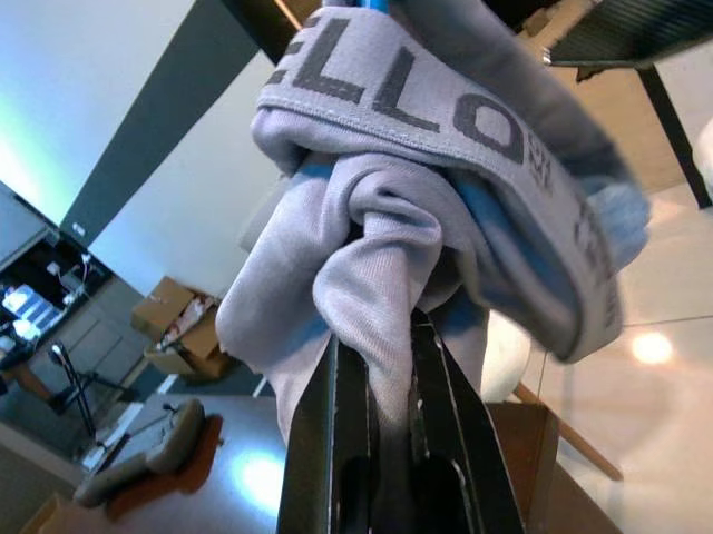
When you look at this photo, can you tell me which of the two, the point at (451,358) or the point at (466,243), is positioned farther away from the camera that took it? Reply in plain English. For the point at (451,358) versus the point at (466,243), the deeper object is the point at (466,243).
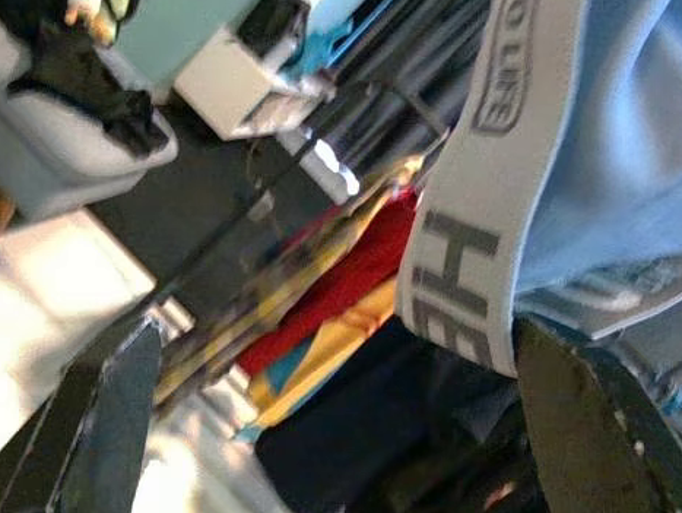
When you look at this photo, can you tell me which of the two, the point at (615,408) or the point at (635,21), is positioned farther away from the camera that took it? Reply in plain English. For the point at (615,408) versus the point at (635,21), the deeper object is the point at (635,21).
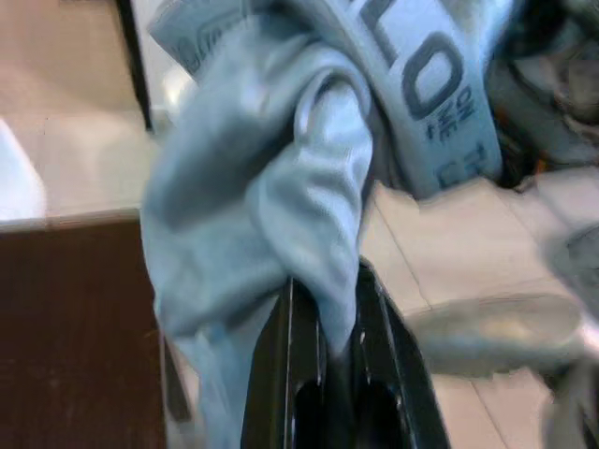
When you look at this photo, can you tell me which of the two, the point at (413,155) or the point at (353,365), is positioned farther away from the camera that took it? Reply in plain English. For the point at (413,155) versus the point at (353,365), the deeper object is the point at (413,155).
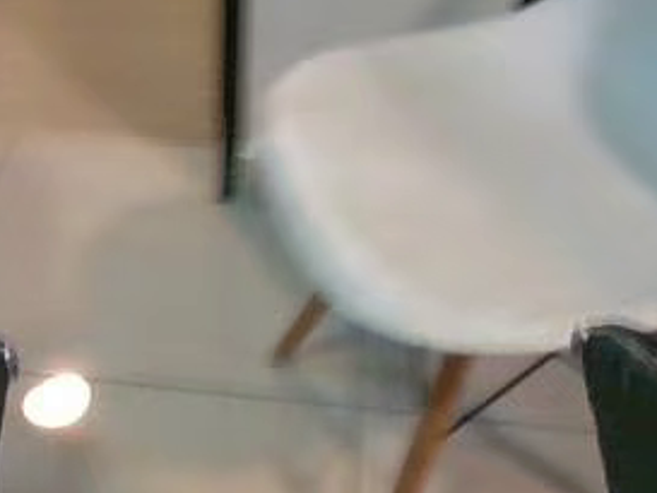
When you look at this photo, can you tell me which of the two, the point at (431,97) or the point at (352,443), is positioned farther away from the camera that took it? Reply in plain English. For the point at (431,97) versus the point at (352,443), the deeper object is the point at (352,443).
